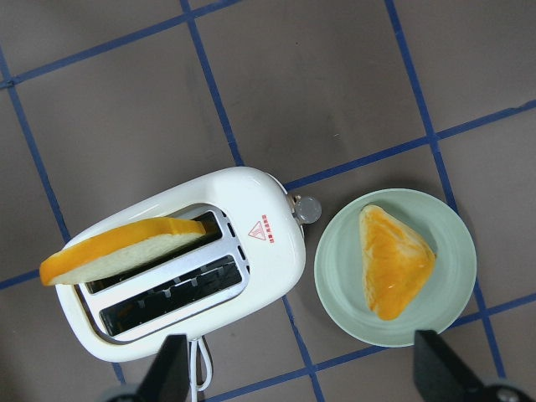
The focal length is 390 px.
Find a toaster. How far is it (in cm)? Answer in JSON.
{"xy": [190, 292], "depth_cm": 38.4}
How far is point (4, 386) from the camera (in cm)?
52.8
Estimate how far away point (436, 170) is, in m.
0.492
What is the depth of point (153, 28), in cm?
48.3
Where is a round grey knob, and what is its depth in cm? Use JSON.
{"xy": [307, 208], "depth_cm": 34.9}
